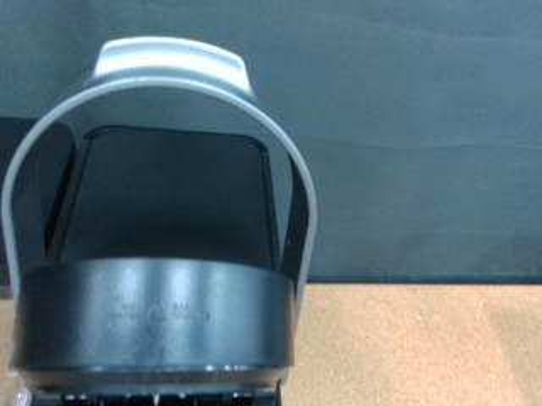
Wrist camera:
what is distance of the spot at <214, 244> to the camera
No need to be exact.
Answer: About 29 cm.
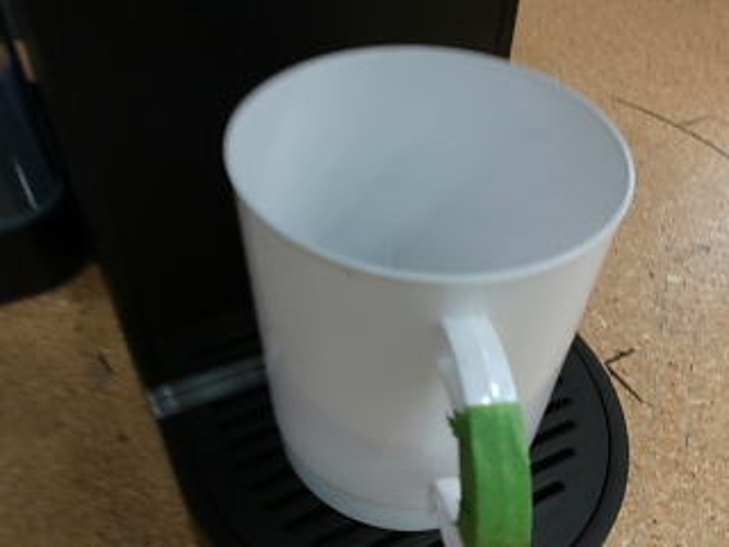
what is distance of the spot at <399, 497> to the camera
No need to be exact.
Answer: About 15 cm.
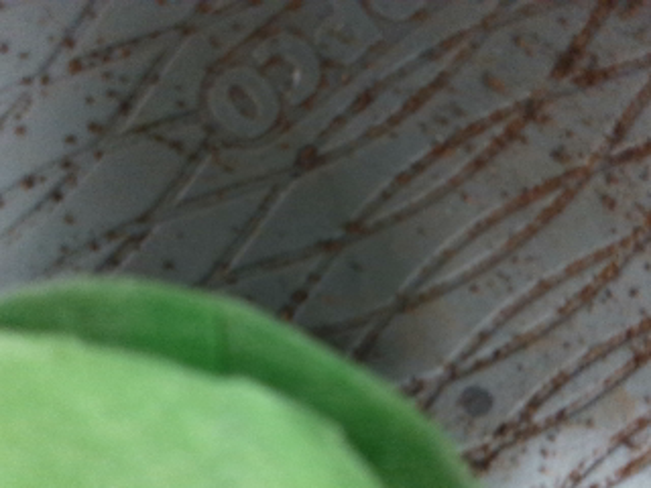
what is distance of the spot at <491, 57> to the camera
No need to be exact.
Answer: About 7 cm.
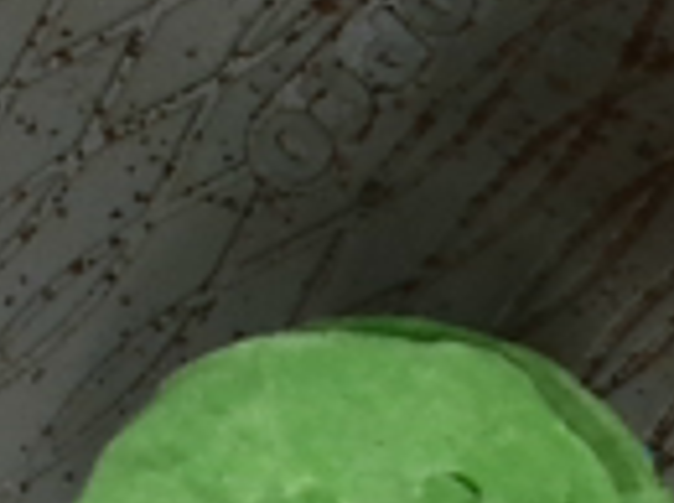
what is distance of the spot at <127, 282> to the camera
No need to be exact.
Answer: About 17 cm.
